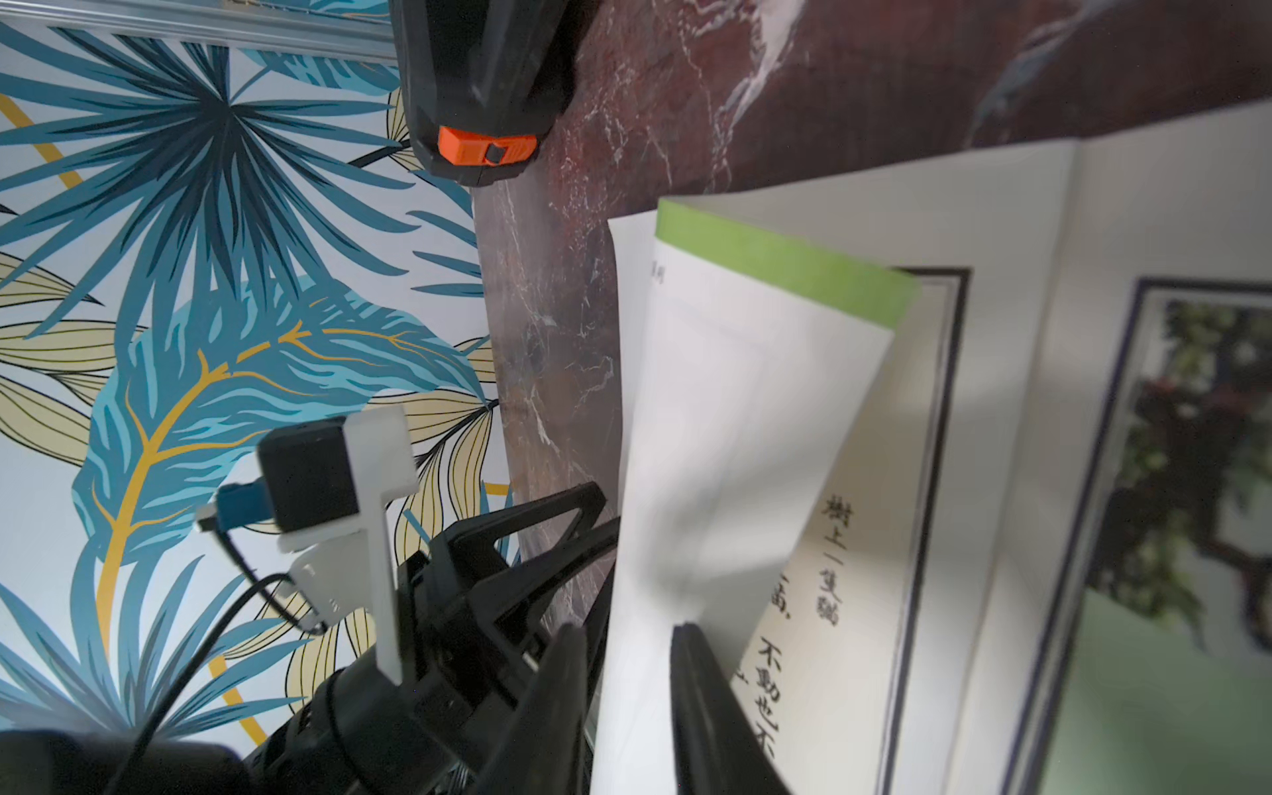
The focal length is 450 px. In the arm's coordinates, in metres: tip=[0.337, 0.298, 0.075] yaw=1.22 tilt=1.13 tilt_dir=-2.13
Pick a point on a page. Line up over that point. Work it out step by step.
Page: pixel (1137, 520)
Spot straight below the gripper: (835, 565)
Error right in the image: about 0.049 m
Error up in the image: about 0.039 m
Image right, in the arm's axes = (cos(yaw), sin(yaw)) = (cos(1.22), sin(1.22)) = (0.344, 0.939)
Image up, in the arm's axes = (-sin(yaw), cos(yaw)) = (-0.939, 0.344)
Move = error right * image right + error up * image up = 0.049 * (0.344, 0.939) + 0.039 * (-0.939, 0.344) = (-0.020, 0.059) m
New position = tip + move = (0.337, 0.298) + (-0.020, 0.059) = (0.317, 0.357) m
Distance to move = sqrt((-0.020)^2 + 0.059^2) = 0.062 m
Already lined up (within 0.02 m)? 0.062 >= 0.02, so no
